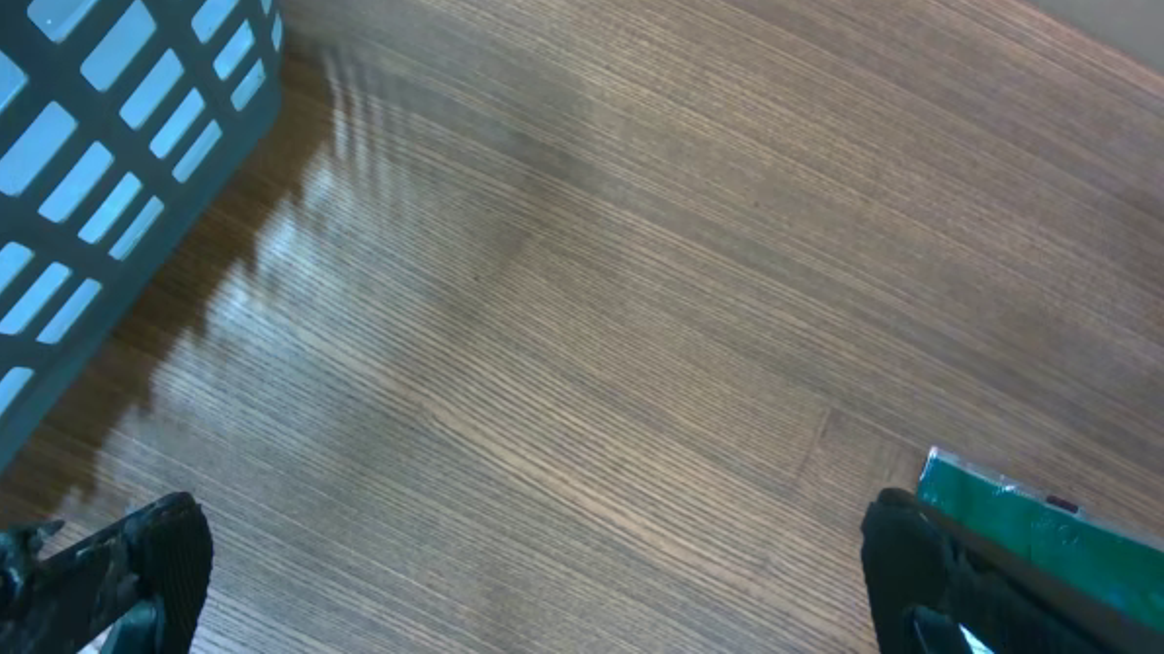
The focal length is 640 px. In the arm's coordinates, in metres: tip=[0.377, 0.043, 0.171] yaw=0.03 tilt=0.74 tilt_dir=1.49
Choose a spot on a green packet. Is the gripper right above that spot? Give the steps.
Green packet: at (1106, 559)
Spot straight below the gripper: (491, 501)
Offset right in the picture ≈ 0.282 m
Offset up in the picture ≈ -0.024 m
Picture right, in the arm's axes = (cos(yaw), sin(yaw)) = (cos(0.03), sin(0.03)) = (1.000, 0.030)
Picture up, in the arm's axes = (-sin(yaw), cos(yaw)) = (-0.030, 1.000)
Move = offset right × picture right + offset up × picture up = 0.282 × (1.000, 0.030) + (-0.024) × (-0.030, 1.000) = (0.283, -0.016) m
New position = tip + move = (0.377, 0.043) + (0.283, -0.016) = (0.660, 0.027) m
Length of the move = √(0.283² + (-0.016)²) = 0.283 m
Lined up (within 0.02 m)? 0.283 ≥ 0.02, so no
